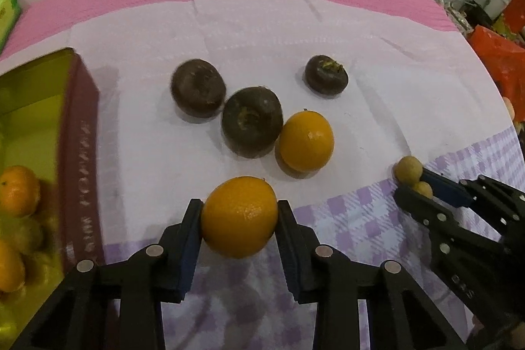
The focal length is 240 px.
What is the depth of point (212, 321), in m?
0.112
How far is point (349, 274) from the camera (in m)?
0.061
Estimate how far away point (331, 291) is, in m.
0.055
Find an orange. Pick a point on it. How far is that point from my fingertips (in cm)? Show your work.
Where the fingertips would meet: at (237, 206), depth ~ 13.1 cm
Orange: at (239, 217), depth ~ 9.6 cm
Ahead = object depth - fingertip depth = 9.6 - 13.1 = -3.5 cm
Right of the fingertips ~ 0.1 cm
Down from the fingertips ~ -0.4 cm
Straight-line distance = sqrt(ahead**2 + right**2 + down**2) = sqrt((-3.5)**2 + 0.1**2 + (-0.4)**2) = 3.5 cm
